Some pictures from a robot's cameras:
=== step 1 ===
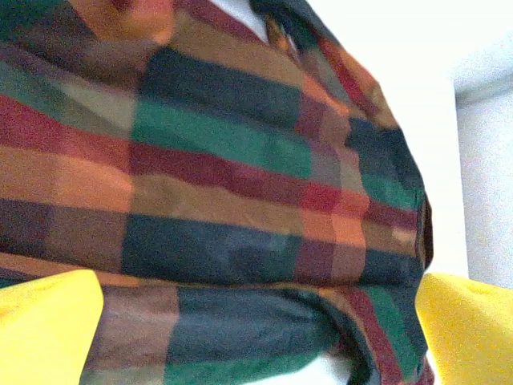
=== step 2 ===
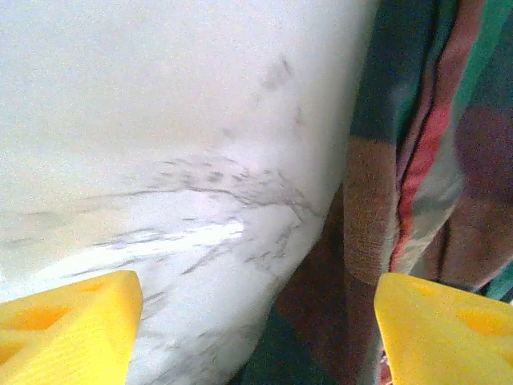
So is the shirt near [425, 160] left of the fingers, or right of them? right
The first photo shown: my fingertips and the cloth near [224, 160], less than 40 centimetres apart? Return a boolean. true
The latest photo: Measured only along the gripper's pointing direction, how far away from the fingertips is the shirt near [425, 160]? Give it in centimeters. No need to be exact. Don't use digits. five centimetres
